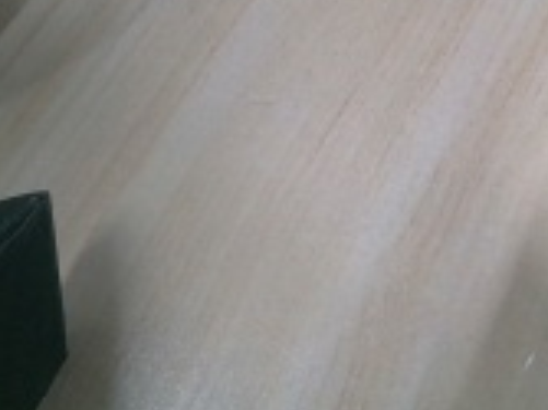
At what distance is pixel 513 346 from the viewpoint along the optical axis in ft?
0.333

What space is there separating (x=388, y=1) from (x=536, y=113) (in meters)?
0.034

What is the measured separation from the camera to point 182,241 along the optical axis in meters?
0.108

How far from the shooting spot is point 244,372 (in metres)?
0.099

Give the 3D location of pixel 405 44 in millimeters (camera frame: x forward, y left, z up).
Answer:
(127, -24, 29)

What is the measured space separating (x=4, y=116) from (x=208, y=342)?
5.3cm

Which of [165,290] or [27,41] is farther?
[27,41]

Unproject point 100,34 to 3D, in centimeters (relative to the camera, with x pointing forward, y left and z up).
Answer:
(12.7, 3.1, 3.1)

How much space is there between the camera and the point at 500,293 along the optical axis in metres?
0.105

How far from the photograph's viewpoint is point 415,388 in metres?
0.099

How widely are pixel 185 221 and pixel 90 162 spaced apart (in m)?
0.019

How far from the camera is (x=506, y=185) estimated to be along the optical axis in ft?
0.373

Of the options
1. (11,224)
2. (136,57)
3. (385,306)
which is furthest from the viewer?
(136,57)

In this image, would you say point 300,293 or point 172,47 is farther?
point 172,47

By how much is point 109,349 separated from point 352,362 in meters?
0.034

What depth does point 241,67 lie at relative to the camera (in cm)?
12.4

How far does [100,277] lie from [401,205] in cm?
4.7

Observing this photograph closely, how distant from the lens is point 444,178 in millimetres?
114

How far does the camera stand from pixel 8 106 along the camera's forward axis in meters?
0.119

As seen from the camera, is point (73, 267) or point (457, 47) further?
point (457, 47)

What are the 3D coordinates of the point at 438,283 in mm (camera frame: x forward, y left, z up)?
(106, -24, -12)

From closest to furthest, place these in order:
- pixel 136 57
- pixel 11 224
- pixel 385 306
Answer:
pixel 11 224 < pixel 385 306 < pixel 136 57

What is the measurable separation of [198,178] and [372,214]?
28mm
